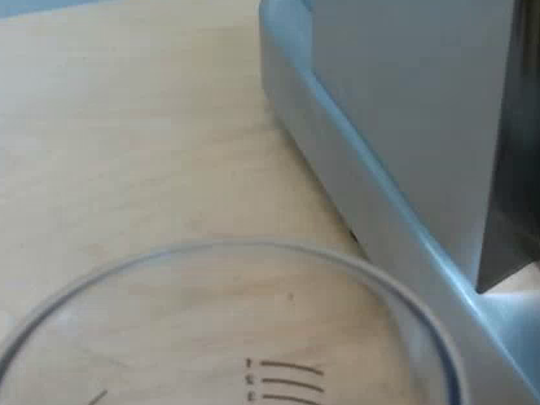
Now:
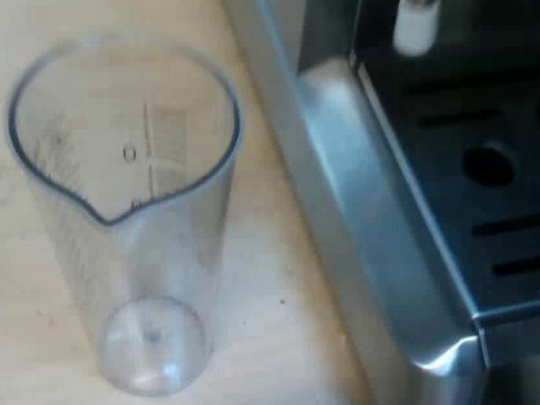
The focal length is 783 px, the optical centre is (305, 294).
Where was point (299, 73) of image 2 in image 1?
[481, 288]
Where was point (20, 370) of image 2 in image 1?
out of view
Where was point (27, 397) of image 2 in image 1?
out of view
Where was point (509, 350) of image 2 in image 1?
out of view
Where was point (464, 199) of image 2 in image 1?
out of view
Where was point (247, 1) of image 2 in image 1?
[377, 195]
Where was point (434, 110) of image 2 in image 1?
out of view
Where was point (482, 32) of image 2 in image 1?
out of view
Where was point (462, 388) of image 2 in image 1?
out of view
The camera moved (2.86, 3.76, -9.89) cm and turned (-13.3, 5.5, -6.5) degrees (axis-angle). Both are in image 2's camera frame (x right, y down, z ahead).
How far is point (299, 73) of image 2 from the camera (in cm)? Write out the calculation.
Same point in image 1: (481, 288)
Lens distortion: small
With the camera's turn undone = (481, 288) rotated by (13.3, -5.5, 6.5) degrees = (417, 121)
Disparity in x = 417 - 299 = 118 px
Pixels from centre = 417 - 305 = 112 px
Depth = (focal length * move right - pixels from centre * move ahead) / disparity = (783 * 2.86 - 112 * (-9.89)) / 118 = (2239.38 - (-1107.68)) / 118 = 3347.06 / 118 = 28.4 cm
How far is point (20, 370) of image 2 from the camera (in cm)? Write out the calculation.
Same point in image 1: out of view, so can't triangulate
Depth by eye ≈ 26.6 cm
